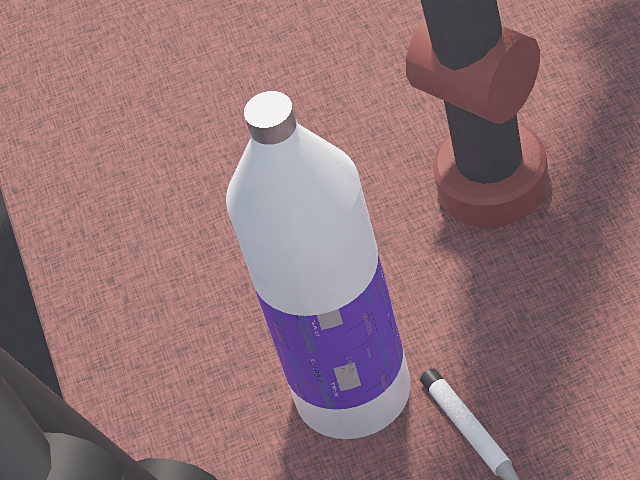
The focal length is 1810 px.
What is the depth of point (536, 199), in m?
1.411
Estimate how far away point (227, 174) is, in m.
1.505
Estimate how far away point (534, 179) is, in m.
1.398
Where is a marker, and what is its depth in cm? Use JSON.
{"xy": [468, 424], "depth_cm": 129.4}
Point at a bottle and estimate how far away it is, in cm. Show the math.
Pixel: (317, 273)
Edge pixels: (254, 285), (375, 243)
Span in the image = sqrt((375 - 254)**2 + (285 - 243)**2) = 128 px
Real span ~ 8.5 cm
Depth = focal length * real span / span in the image = 1810 * 8.5 / 128 = 120.2 cm
